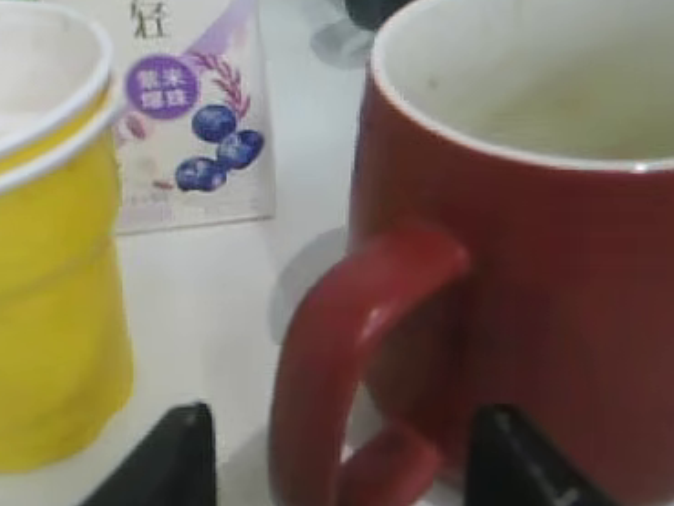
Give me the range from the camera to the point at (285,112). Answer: From where the picture was taken, the point at (285,112) is about 31.9cm away.
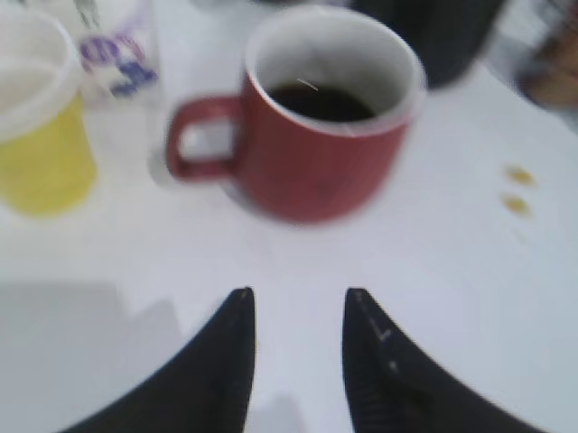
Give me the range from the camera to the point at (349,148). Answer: From where the picture was taken, the point at (349,148) is about 18.0cm away.
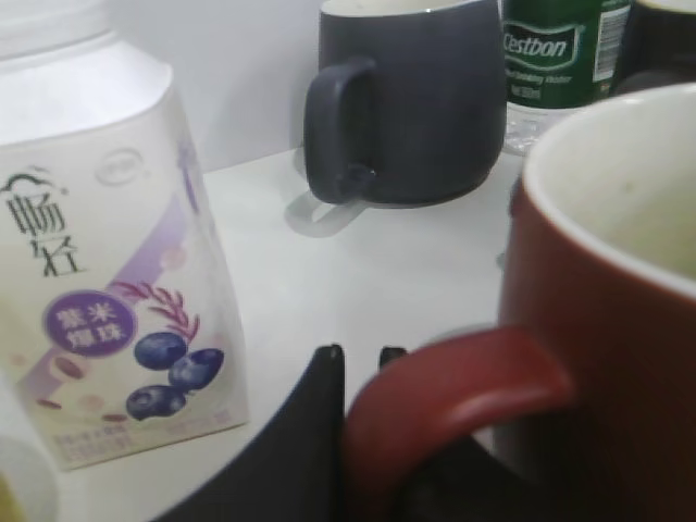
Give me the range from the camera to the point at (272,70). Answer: From where the picture was taken, the point at (272,70) is about 29.8cm away.
